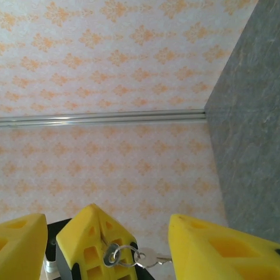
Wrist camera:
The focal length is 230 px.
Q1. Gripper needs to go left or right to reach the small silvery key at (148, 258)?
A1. right

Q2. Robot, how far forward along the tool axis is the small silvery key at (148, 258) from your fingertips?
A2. about 0.022 metres

